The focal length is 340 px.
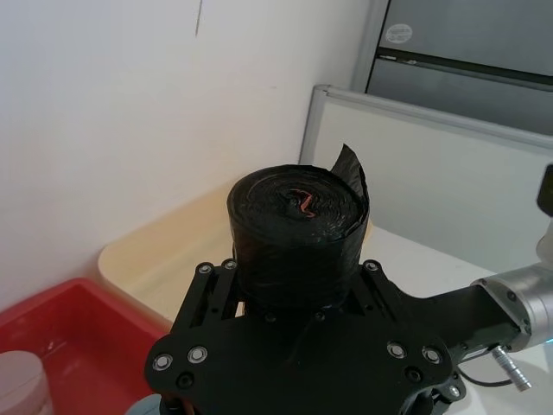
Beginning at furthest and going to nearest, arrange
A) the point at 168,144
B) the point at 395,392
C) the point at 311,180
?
the point at 168,144 > the point at 311,180 > the point at 395,392

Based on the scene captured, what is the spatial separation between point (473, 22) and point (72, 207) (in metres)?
0.95

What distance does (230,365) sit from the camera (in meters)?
0.10

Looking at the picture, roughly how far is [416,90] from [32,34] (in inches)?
35.14

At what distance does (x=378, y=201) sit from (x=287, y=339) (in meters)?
0.75

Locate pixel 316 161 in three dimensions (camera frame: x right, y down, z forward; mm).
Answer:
(103, -118, 852)

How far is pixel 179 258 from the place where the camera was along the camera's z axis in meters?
0.54

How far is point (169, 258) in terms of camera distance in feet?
1.70

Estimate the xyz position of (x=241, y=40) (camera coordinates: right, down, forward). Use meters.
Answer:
(-0.051, -0.251, 0.505)

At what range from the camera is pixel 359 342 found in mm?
107

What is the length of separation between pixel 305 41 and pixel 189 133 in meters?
0.35

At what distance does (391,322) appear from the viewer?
0.11m

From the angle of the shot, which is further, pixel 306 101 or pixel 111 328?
pixel 306 101

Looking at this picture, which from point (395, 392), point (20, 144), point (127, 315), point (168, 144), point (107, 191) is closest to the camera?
point (395, 392)

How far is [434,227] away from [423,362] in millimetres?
750

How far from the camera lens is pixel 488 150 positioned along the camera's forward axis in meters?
0.68

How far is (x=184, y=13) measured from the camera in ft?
1.29

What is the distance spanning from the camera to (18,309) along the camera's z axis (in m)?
0.32

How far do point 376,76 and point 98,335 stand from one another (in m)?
0.91

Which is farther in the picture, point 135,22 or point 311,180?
point 135,22

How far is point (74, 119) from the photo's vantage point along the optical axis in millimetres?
317

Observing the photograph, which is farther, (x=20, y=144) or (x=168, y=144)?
(x=168, y=144)

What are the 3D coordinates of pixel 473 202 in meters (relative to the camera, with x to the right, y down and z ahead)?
(0.424, -0.012, 0.726)
